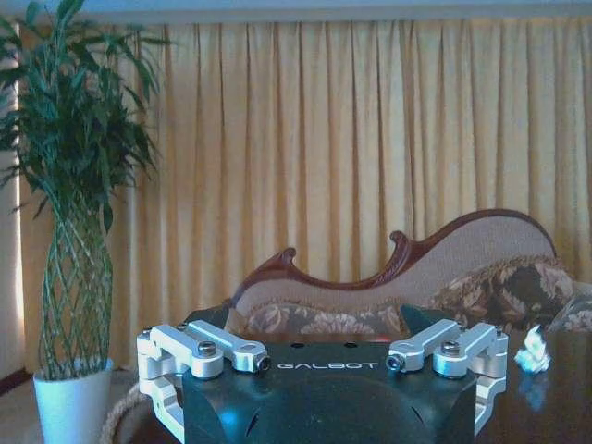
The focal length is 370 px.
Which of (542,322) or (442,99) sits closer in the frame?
(542,322)

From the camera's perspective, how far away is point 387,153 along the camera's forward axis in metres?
2.338

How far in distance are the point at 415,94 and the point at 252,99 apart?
1071 mm

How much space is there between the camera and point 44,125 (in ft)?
5.080

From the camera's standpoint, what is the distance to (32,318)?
2.356 m

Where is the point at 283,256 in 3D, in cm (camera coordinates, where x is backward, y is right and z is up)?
(-184.3, -7.3, -15.2)

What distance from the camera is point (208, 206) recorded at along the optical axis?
2384 millimetres

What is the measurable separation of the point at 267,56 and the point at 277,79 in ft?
0.522

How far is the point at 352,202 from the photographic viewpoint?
7.783 ft

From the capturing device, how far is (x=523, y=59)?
2388 mm

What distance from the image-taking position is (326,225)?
7.783 feet

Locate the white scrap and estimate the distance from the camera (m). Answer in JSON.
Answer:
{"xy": [533, 351], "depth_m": 0.502}

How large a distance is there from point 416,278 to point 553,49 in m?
1.899

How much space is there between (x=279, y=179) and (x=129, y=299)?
4.079ft

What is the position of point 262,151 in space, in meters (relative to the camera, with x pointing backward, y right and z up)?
(-2.376, -0.233, 0.491)

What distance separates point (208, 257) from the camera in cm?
239.5

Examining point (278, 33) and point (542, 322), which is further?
point (278, 33)
